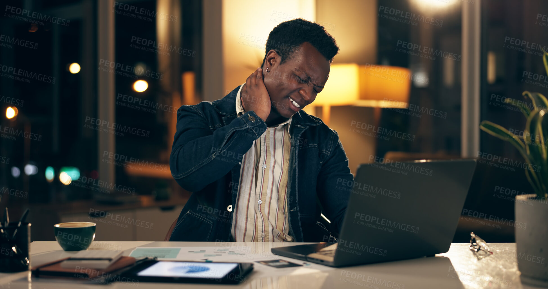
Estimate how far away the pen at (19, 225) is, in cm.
93.9
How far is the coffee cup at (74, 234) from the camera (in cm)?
108.3
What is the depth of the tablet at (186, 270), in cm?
84.3
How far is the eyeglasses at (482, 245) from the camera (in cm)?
111.8
